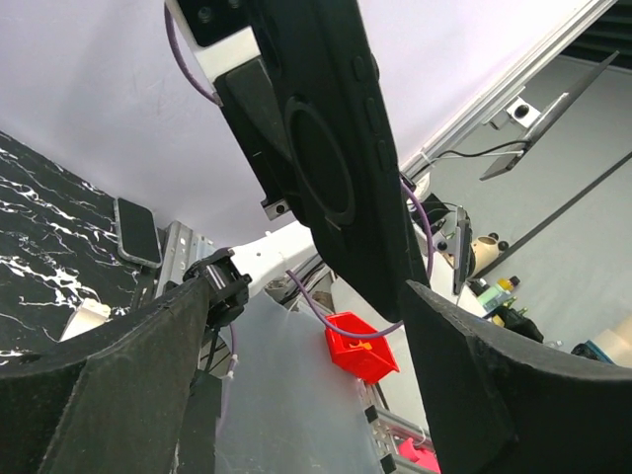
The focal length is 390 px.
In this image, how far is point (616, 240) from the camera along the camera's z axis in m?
2.42

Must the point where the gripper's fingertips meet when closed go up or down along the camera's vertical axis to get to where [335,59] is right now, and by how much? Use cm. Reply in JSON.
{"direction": "up", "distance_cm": 6.8}

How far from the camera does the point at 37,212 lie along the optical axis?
54.3 cm

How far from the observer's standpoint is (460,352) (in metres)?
0.09

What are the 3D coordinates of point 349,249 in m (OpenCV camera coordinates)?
(0.018, 0.004, 0.175)

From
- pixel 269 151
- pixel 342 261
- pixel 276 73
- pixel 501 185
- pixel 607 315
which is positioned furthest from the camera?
pixel 501 185

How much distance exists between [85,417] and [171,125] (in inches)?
26.83

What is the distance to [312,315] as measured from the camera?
0.97 m

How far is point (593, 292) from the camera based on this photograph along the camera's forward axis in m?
2.35

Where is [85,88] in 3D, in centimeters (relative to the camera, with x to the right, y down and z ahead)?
(-35.9, -24.4, 61.5)

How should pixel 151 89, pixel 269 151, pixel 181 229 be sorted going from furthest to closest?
pixel 181 229
pixel 151 89
pixel 269 151

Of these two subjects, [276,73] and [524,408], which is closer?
[524,408]

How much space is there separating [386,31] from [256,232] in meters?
0.47

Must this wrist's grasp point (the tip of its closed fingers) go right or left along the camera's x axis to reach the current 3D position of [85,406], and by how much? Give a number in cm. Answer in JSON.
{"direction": "left", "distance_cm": 3.8}

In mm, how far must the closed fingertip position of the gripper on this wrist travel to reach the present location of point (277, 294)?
762

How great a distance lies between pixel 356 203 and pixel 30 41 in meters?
0.67

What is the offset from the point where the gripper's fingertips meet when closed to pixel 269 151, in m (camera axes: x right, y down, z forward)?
(-0.022, -0.070, 0.079)

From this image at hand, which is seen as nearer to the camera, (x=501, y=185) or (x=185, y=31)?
(x=185, y=31)

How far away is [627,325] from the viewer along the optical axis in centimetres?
201.0

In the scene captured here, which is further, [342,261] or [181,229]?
[181,229]

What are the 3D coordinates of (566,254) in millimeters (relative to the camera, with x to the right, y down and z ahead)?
(1736, 95, 2579)

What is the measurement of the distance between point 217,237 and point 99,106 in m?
0.34

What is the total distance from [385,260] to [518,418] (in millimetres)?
85

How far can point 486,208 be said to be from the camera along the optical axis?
3.15m

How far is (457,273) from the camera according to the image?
2.486 ft

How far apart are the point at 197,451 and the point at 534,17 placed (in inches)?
34.98

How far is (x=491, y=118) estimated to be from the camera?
2.494 feet
